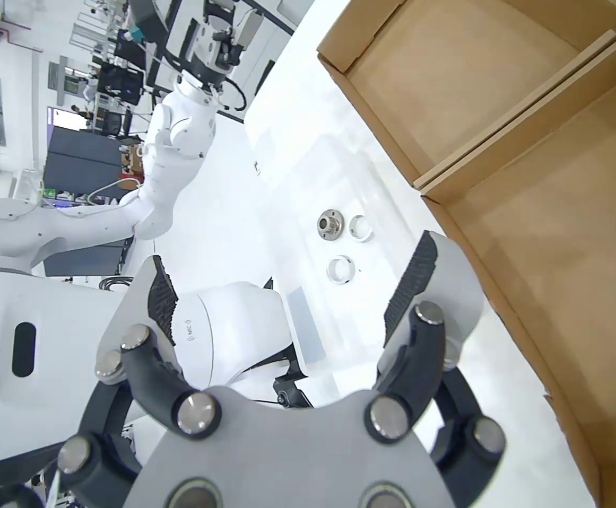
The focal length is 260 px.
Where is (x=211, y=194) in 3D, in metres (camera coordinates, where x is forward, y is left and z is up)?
(2.563, 1.013, 0.612)

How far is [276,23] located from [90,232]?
752 mm

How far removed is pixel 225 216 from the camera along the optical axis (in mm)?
2320

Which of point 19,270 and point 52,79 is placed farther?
point 52,79

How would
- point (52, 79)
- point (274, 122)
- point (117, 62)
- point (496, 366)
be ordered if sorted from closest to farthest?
1. point (496, 366)
2. point (274, 122)
3. point (117, 62)
4. point (52, 79)

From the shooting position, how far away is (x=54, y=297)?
34.6cm

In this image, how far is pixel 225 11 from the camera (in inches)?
13.47

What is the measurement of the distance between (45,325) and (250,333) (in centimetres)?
31.0

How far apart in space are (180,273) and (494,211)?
3.15 m

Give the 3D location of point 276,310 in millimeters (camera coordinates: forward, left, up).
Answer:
(576, 76, -126)

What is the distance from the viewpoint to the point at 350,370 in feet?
1.40

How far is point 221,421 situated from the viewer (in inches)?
2.26

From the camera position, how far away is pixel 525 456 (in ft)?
0.85

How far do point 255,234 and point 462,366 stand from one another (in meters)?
1.73

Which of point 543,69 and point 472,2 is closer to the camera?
point 543,69

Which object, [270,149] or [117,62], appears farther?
[117,62]

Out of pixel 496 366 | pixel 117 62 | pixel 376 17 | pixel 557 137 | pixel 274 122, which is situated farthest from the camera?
pixel 117 62

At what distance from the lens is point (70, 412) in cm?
31.1

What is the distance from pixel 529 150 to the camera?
262 millimetres

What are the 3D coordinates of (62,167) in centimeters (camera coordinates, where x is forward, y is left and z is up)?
(309.4, 329.0, 114.5)

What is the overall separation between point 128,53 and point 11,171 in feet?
13.19

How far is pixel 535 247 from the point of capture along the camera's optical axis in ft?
0.85

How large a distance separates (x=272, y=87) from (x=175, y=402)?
29.24 inches
